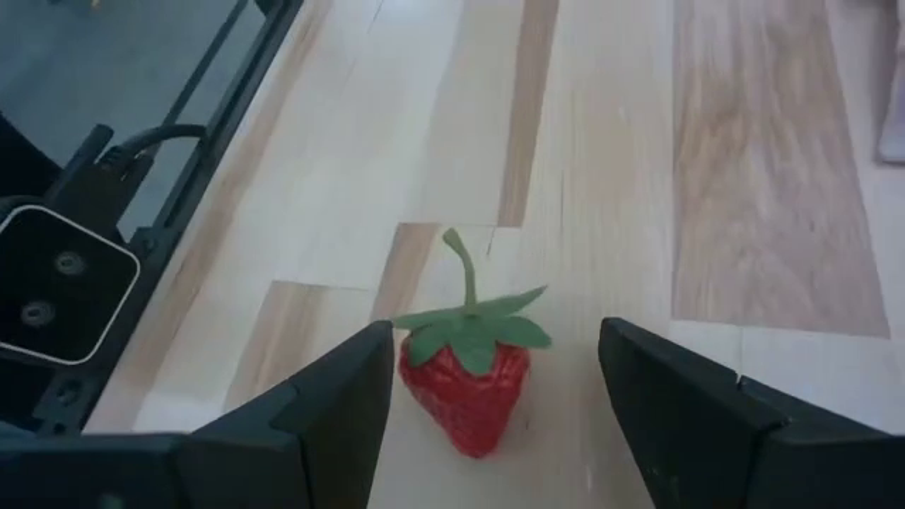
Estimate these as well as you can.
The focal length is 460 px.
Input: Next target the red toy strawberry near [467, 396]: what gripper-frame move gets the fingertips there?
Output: Left: 0.8 centimeters, down: 0.4 centimeters, back: 1.7 centimeters
